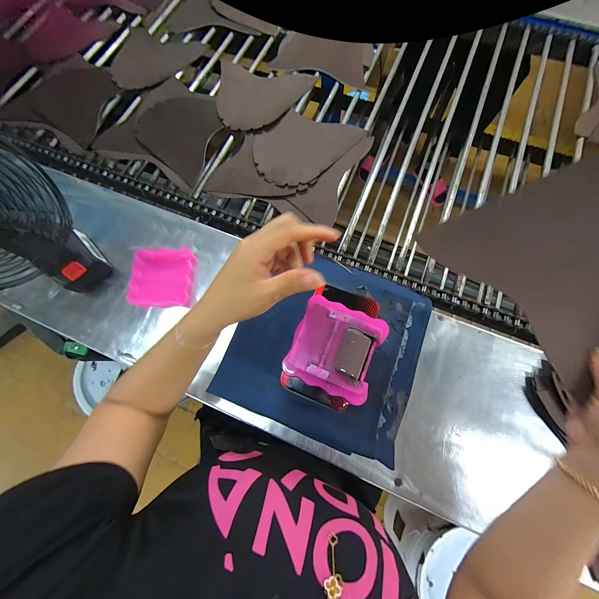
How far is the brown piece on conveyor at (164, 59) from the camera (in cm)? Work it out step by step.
Opposite edges: (114, 56), (200, 56)
True size ≈ 23.4 cm
Apparent size = 200 - 114 = 86 px
Focal length ≈ 250 px
Depth = focal length × true size / apparent size = 250 × 23.4 / 86 = 68.0 cm
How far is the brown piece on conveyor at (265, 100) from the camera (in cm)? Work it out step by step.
Opposite edges: (219, 87), (313, 87)
True size ≈ 23.3 cm
Apparent size = 313 - 219 = 94 px
Depth = focal length × true size / apparent size = 250 × 23.3 / 94 = 62.0 cm
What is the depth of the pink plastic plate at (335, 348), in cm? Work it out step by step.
Opposite edges: (352, 294), (316, 401)
True size ≈ 14.0 cm
Apparent size = √((352 - 316)² + (401 - 294)²) = 113 px
Depth = focal length × true size / apparent size = 250 × 14.0 / 113 = 31.0 cm
